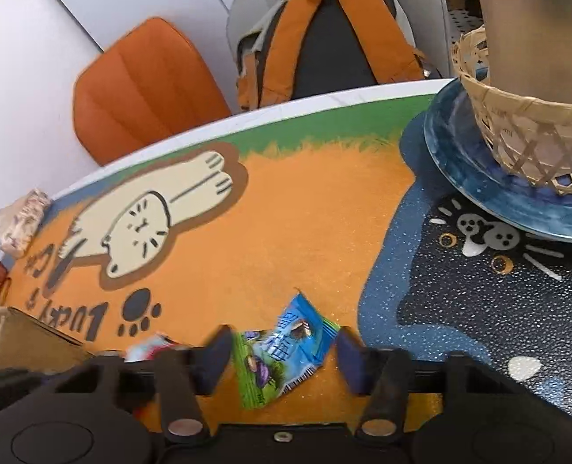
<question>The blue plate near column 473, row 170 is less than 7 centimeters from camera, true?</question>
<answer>no</answer>
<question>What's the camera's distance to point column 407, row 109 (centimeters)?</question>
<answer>Depth: 25.3 centimeters.</answer>
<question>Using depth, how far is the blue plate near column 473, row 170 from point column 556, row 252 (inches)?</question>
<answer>About 2.7 inches.</answer>
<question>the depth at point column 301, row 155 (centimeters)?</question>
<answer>The depth is 27.3 centimeters.</answer>
